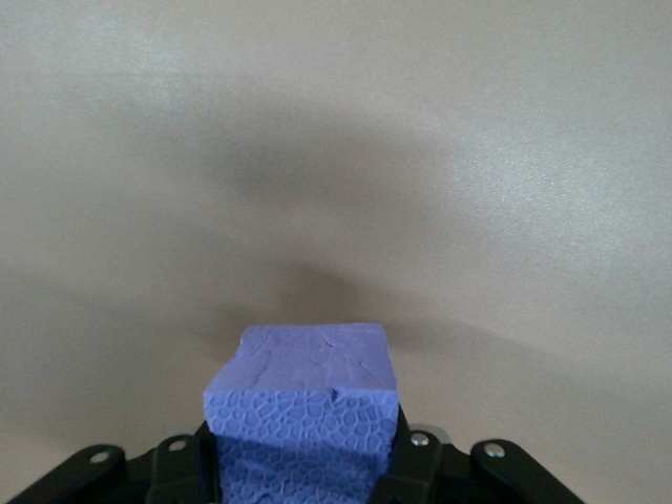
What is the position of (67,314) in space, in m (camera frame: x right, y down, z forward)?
(-0.172, 0.039, 0.256)

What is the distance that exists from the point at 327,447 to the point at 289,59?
176mm

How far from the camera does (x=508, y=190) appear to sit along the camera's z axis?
19.6 cm

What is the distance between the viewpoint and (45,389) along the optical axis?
273mm

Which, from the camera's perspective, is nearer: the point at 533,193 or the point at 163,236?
the point at 533,193

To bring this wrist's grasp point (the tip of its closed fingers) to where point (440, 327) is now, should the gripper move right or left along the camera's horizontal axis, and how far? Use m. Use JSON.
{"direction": "right", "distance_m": 0.065}

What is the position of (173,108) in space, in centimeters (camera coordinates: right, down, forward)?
(-8.8, -7.8, 21.6)

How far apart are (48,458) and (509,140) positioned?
0.361 meters

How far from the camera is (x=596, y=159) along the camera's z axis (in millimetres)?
186

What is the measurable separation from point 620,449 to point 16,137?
380mm

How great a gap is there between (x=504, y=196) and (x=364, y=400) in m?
0.131

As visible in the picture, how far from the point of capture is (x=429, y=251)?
0.208 metres

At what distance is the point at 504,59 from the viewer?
18.5 centimetres

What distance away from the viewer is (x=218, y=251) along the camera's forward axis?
0.229m

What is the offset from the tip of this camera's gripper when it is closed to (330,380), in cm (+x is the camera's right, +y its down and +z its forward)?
(0.8, -2.3, -4.6)

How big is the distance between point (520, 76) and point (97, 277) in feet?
0.846

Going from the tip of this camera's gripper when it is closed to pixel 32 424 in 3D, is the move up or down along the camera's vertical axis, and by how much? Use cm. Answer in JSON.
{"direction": "down", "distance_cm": 6.0}

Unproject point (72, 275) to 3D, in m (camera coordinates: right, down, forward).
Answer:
(-0.164, 0.014, 0.250)

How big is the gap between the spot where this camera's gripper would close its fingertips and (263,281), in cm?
8.4

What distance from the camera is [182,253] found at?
23.3cm

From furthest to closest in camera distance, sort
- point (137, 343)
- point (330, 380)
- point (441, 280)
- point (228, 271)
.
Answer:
point (137, 343), point (228, 271), point (441, 280), point (330, 380)

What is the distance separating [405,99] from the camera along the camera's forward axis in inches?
7.68

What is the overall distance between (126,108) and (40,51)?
0.192ft

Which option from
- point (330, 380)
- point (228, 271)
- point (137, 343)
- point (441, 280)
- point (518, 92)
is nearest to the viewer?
point (330, 380)

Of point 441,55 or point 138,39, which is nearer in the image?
point 441,55

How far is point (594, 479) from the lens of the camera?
0.218 metres

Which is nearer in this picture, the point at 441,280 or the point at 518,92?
the point at 518,92
